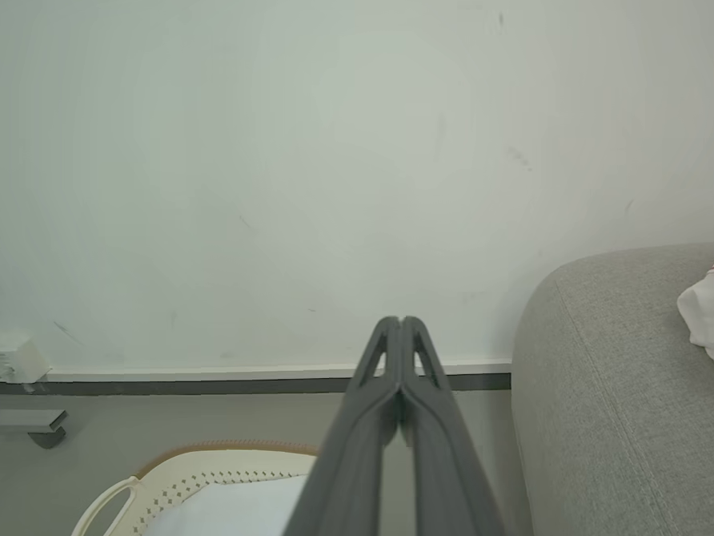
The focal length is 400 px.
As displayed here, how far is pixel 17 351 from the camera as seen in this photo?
864mm

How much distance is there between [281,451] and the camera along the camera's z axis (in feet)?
1.68

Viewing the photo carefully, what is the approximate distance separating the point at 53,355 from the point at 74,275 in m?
0.25

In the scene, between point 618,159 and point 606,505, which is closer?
point 606,505

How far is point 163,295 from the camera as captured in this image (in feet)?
2.52

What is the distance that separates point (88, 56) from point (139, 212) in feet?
0.75

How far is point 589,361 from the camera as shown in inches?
11.96

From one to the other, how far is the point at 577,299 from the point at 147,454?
2.565ft

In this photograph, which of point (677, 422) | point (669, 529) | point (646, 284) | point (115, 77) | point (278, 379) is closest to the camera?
point (669, 529)

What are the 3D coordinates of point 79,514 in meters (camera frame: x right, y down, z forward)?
(-0.458, 0.405, 0.639)

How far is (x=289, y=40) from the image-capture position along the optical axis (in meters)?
0.54

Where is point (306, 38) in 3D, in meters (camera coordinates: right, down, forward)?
(-0.064, -0.293, 0.534)

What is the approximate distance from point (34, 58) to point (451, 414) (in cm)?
81.0

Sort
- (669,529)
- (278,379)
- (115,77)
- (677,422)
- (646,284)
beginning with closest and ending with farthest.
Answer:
(669,529) < (677,422) < (646,284) < (115,77) < (278,379)

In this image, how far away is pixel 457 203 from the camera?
57.9 cm

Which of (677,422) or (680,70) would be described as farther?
(680,70)

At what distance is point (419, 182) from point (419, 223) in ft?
0.21

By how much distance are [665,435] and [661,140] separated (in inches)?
17.30

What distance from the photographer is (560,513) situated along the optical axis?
0.27 meters

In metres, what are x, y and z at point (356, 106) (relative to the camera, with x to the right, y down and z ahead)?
(0.000, -0.219, 0.555)

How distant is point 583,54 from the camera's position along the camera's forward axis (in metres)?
0.47

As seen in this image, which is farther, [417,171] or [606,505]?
[417,171]

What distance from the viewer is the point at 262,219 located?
2.161ft
